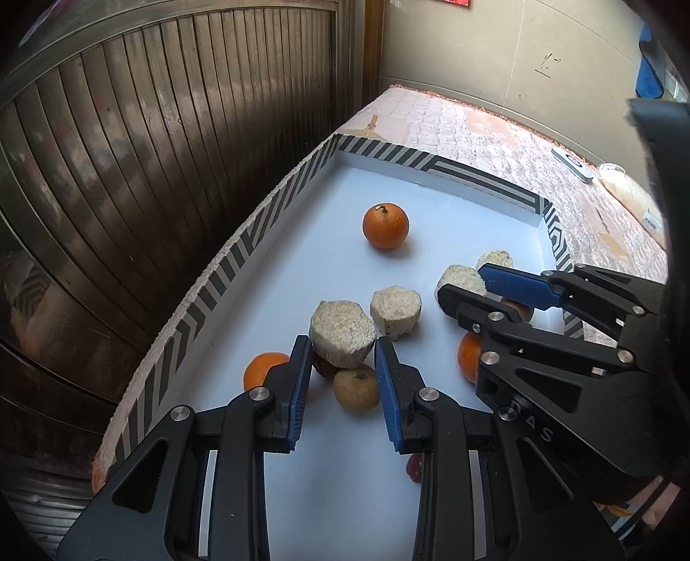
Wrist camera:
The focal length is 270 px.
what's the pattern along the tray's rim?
dark and light stripes

Any idea how far the point at (431, 227) is from the dark ribbed metal shutter at pixel (151, 143)? In centimeters, please. No need to be exact.
27

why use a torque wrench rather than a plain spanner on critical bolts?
It lets you tighten each bolt to a set torque so it's neither too loose nor overtightened.

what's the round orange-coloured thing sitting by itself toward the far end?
It's a small orange citrus fruit, like a mandarin.

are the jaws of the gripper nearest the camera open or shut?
open

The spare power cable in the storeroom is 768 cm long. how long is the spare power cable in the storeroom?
768 cm

